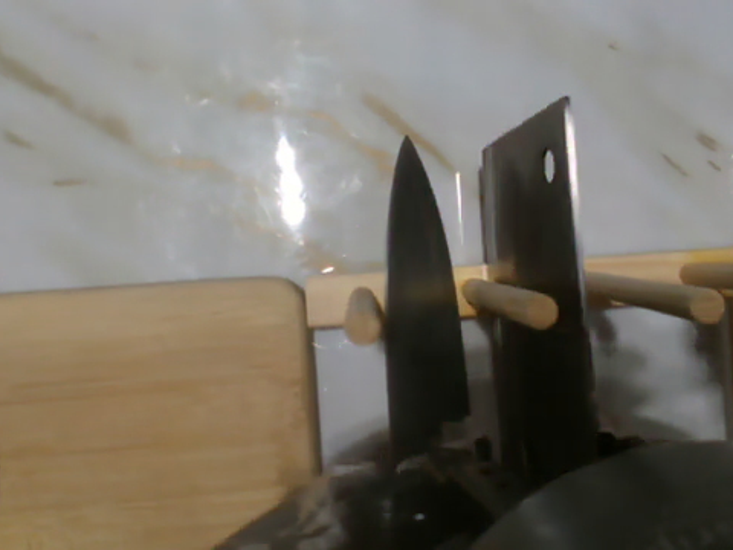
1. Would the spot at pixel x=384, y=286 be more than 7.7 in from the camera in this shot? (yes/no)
yes
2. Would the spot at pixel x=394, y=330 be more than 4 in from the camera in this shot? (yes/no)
yes
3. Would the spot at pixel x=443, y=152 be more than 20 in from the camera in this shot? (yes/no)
no
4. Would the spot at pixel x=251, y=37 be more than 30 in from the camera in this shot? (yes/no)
no
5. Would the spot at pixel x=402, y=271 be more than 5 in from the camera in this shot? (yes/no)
yes
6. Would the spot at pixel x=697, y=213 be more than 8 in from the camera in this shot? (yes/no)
yes
